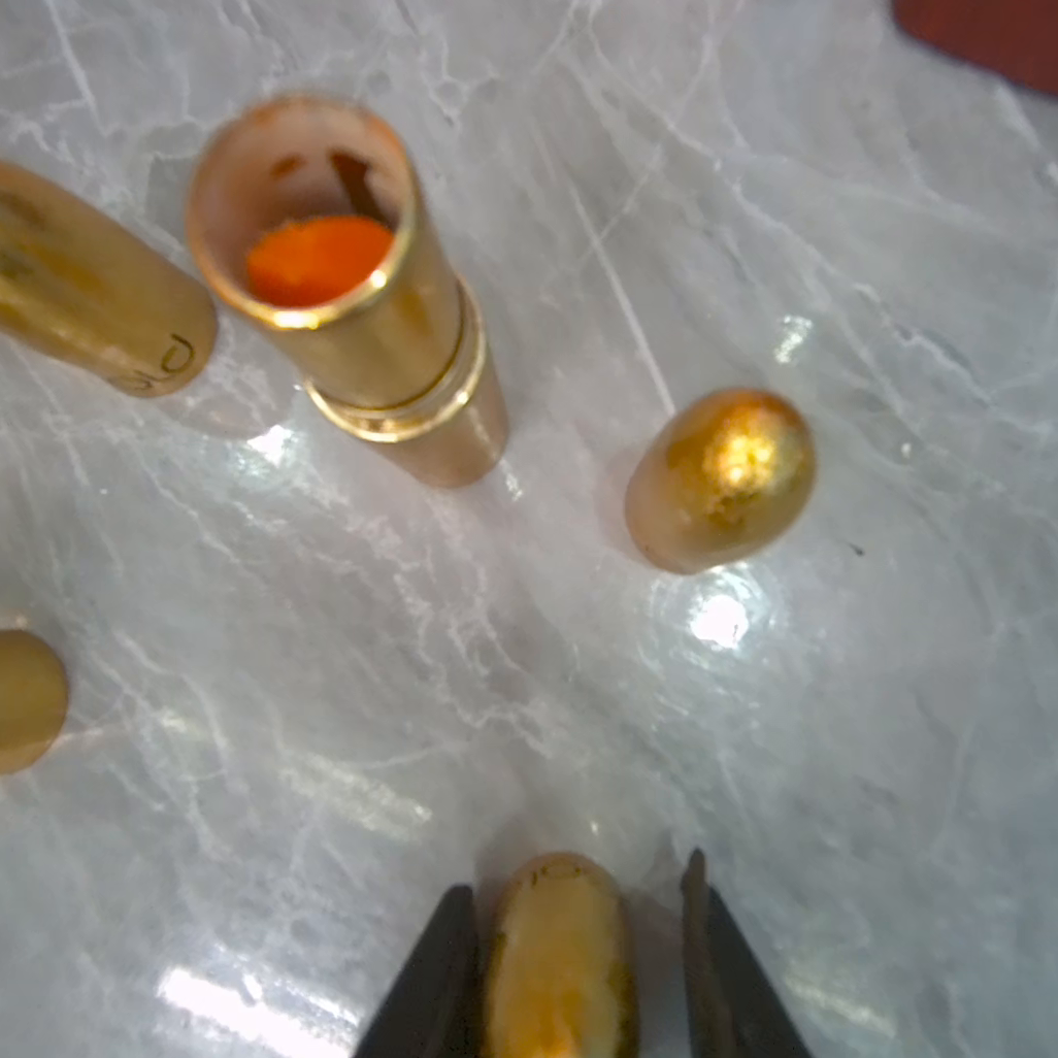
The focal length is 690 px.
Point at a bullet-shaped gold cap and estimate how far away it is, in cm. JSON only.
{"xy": [9, 243], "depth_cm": 7.6}
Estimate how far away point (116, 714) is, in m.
0.102
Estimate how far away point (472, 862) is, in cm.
10.1
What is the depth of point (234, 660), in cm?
10.3
